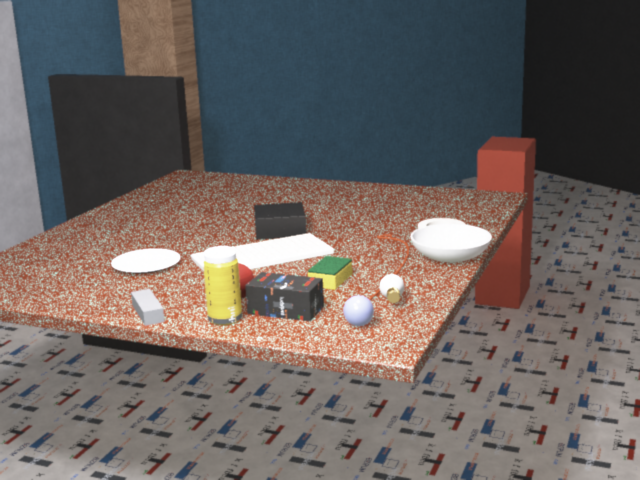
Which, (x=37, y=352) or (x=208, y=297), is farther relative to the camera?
(x=37, y=352)

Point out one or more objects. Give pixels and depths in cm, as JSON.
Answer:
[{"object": "block", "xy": [147, 307], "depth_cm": 172.5}, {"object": "box", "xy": [279, 220], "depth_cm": 217.6}]

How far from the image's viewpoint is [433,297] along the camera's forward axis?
1797 mm

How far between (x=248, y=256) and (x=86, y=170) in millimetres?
1311

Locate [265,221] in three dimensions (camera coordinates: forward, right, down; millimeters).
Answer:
(2174, -132, -45)

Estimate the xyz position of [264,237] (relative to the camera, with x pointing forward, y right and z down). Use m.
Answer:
(2.186, -0.135, -0.006)

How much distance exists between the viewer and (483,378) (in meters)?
3.009

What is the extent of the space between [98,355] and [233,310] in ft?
5.728

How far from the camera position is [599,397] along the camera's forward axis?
285.8 centimetres

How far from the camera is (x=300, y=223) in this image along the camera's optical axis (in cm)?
218.3

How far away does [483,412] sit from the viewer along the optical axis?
2795 mm

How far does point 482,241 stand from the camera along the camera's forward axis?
2032 millimetres

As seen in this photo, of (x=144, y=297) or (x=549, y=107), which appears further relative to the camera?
(x=549, y=107)

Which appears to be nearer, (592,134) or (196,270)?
(196,270)

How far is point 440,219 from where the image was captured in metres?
2.210

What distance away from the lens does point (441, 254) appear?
193.9 centimetres

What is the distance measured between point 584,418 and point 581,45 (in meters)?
2.993

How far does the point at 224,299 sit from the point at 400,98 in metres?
3.533
